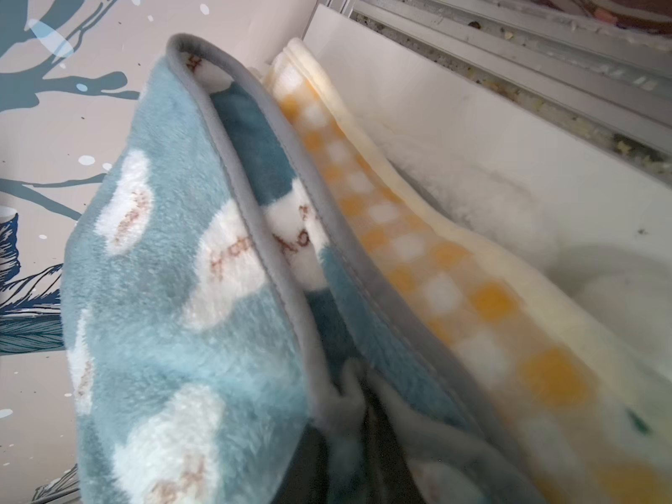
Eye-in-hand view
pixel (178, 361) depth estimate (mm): 117
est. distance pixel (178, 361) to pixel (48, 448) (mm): 815
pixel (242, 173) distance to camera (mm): 125
